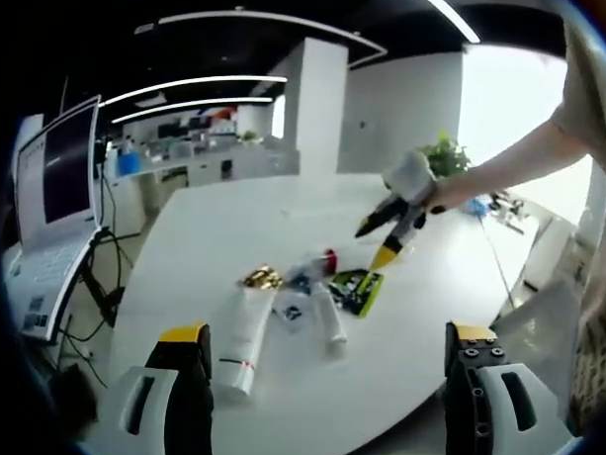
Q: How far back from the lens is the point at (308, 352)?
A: The camera is 22.9 cm from the point at (308, 352).
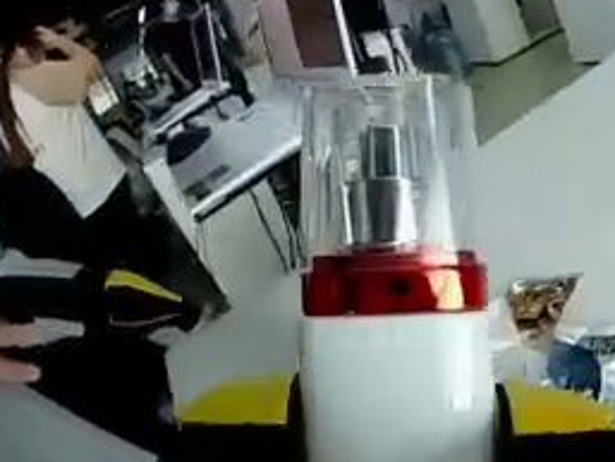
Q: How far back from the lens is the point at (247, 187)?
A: The camera is 55.4 cm from the point at (247, 187).
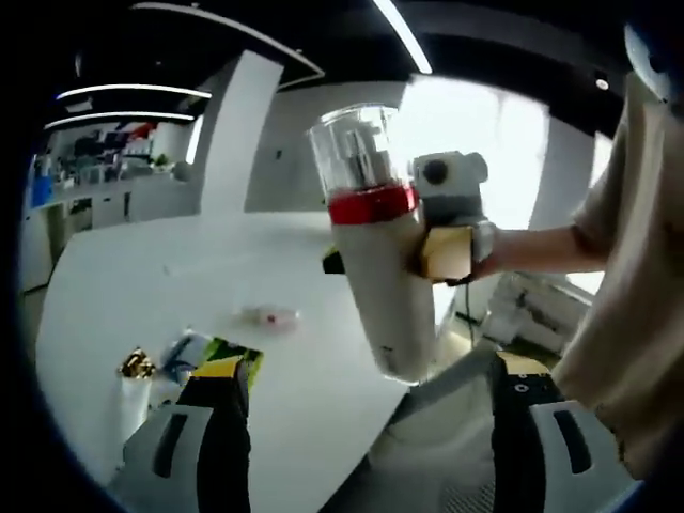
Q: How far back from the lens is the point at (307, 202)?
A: The camera is 286.6 cm from the point at (307, 202).
